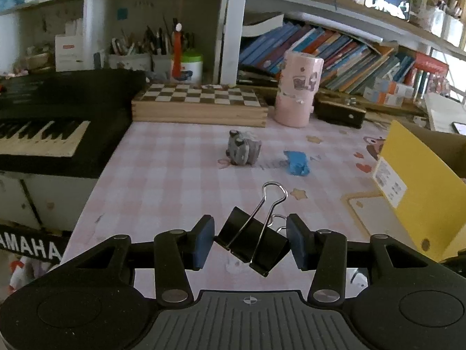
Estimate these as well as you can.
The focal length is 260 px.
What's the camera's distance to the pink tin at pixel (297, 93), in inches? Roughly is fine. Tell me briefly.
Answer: Roughly 21 inches.
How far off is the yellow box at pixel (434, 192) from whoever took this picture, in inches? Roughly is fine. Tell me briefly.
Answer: Depth: 11 inches.
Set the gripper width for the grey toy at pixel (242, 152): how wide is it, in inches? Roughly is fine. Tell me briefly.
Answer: Something like 2 inches.
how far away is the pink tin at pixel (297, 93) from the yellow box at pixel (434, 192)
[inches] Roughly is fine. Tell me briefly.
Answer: Roughly 14 inches.
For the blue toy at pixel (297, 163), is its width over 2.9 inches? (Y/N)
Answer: N
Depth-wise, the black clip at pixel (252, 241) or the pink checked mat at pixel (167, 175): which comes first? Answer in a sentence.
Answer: I'd say the black clip.
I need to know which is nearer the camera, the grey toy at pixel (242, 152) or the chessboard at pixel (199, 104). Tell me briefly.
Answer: The grey toy, by the look of it.
